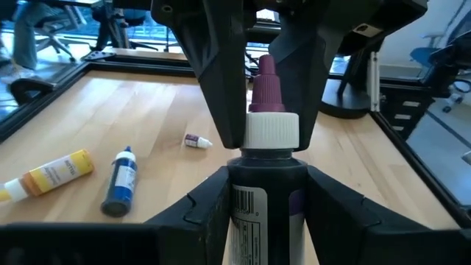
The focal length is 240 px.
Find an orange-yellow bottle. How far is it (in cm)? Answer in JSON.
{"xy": [41, 179], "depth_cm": 31.1}
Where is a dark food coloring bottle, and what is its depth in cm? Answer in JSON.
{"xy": [268, 174], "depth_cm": 8.8}
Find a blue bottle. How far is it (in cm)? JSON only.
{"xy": [118, 201], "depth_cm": 29.1}
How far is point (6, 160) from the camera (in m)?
0.365
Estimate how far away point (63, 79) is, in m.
0.554
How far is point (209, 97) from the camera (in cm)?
10.4
